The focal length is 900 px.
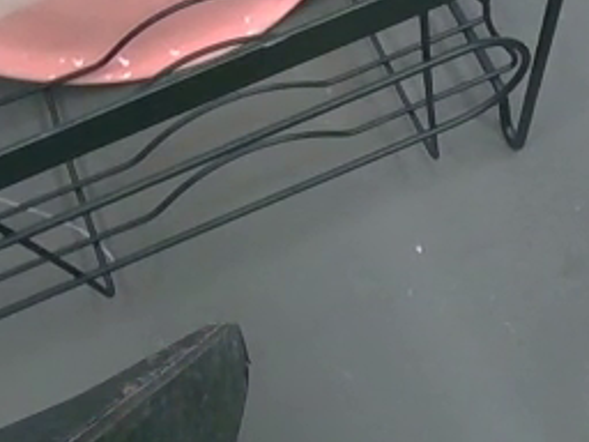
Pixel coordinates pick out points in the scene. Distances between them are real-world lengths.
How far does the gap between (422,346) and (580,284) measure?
68 mm

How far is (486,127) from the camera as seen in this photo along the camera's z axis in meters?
0.377

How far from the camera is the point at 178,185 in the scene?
39.3cm

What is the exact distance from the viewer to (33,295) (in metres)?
0.387

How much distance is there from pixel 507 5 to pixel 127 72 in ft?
0.551

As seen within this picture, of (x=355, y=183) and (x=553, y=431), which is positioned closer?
(x=553, y=431)

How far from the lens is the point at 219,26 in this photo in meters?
0.402

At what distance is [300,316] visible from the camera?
0.363 m

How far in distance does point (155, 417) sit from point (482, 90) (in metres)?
0.293

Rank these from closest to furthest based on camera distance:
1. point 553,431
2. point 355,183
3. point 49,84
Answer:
point 553,431, point 355,183, point 49,84

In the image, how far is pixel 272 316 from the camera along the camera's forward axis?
0.366 m

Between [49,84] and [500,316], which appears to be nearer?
[500,316]

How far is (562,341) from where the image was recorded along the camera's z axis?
0.338 m

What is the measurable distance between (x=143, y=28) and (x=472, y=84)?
0.140m

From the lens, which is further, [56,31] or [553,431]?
[56,31]

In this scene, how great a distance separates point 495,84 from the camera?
1.195 ft

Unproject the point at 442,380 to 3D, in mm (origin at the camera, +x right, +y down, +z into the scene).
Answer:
(57, 62, 342)

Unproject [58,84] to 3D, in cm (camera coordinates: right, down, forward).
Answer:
(-9.7, -5.8, 40.7)

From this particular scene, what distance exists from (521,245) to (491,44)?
0.325 feet

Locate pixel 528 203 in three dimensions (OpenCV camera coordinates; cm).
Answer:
(9.6, -0.7, 36.1)

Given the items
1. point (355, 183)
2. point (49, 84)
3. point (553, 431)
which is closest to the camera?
point (553, 431)

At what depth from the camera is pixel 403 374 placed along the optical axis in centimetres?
34.6

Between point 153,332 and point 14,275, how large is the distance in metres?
0.062
